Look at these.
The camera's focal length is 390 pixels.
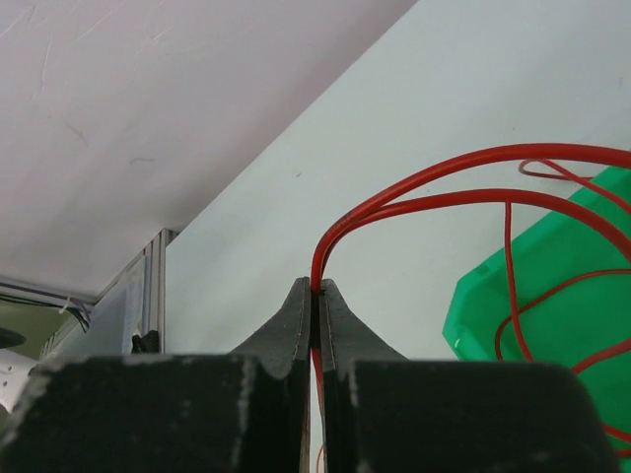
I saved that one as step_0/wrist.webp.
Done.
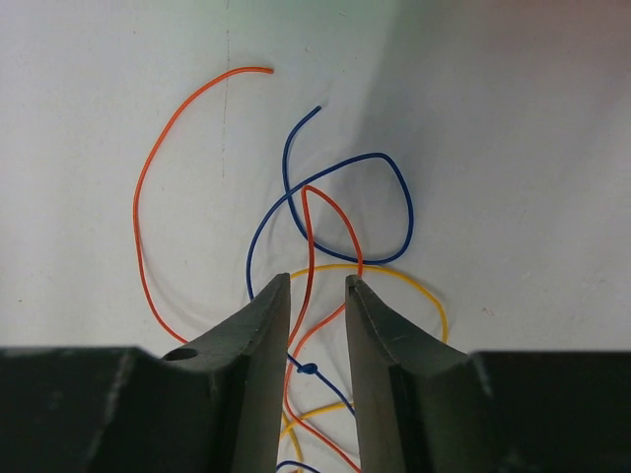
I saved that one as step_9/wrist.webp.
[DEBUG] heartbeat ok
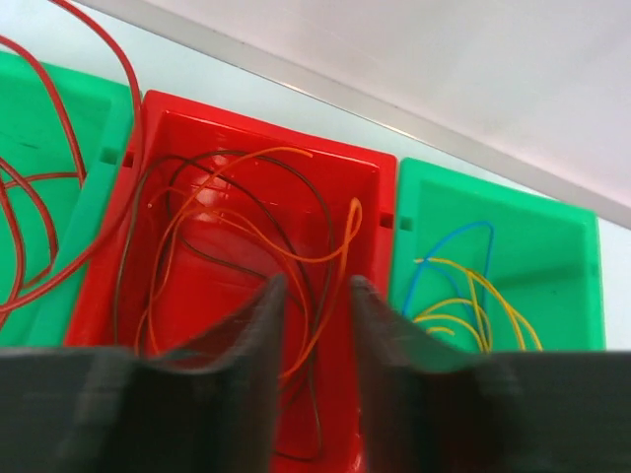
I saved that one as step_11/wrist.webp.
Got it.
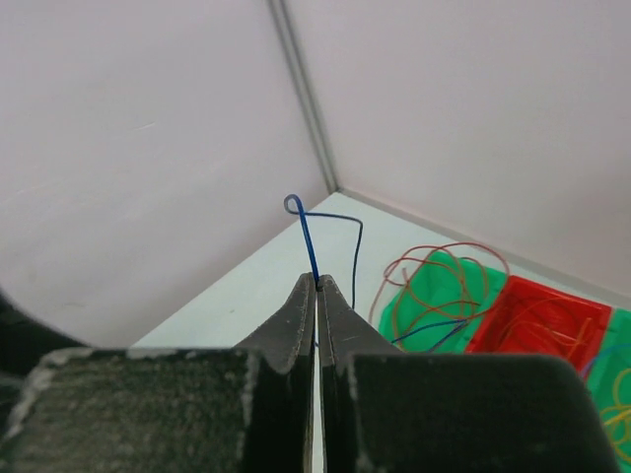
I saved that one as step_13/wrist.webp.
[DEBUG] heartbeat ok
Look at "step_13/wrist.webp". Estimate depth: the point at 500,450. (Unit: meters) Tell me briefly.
That's 0.029m.
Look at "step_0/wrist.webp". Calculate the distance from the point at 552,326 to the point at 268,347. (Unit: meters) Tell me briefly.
Approximately 0.252m.
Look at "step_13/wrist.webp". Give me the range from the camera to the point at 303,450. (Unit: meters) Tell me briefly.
It's 0.070m away.
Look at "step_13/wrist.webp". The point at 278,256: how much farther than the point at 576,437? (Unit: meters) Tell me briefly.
My estimate is 0.794m.
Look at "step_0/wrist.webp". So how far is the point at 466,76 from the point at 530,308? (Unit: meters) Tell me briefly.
Estimated: 0.247m.
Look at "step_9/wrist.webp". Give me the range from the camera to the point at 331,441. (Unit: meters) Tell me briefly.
0.203m or so.
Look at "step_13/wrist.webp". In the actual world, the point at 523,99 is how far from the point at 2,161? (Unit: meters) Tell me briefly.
Straight line: 0.733m.
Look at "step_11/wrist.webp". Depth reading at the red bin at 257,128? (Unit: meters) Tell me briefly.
Roughly 0.173m from the viewpoint.
